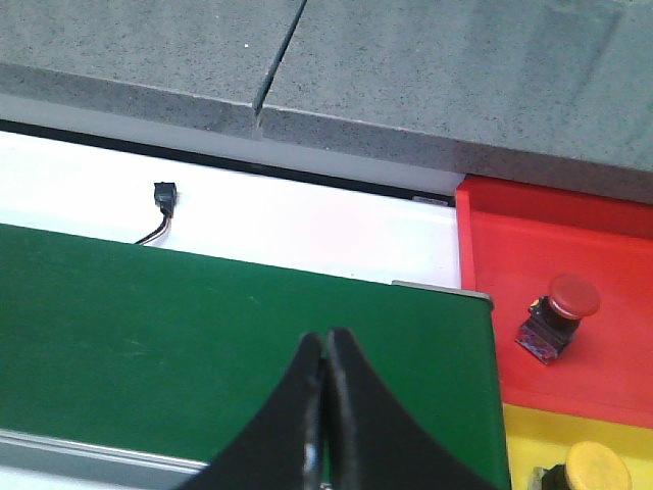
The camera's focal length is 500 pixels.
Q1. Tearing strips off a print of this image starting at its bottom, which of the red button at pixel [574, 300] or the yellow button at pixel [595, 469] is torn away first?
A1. the yellow button

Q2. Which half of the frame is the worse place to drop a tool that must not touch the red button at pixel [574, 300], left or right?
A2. right

